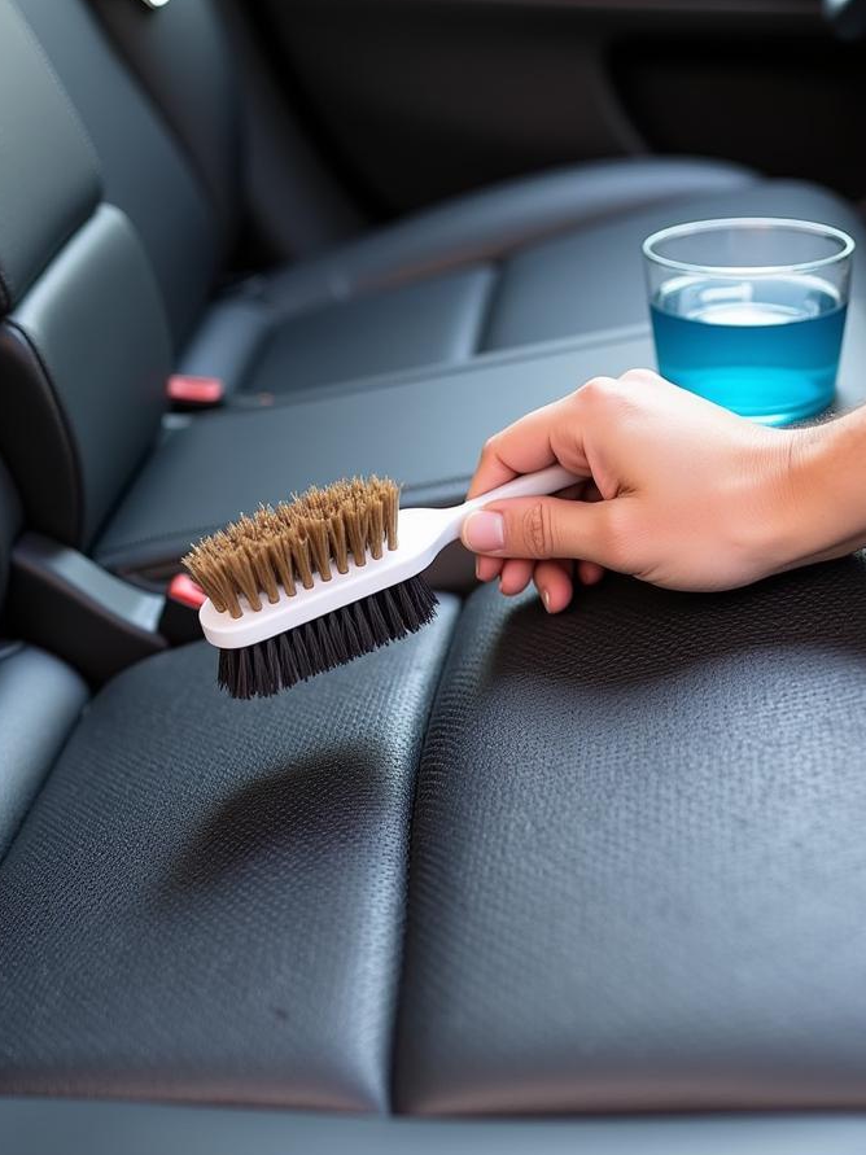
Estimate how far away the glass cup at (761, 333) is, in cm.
105.4
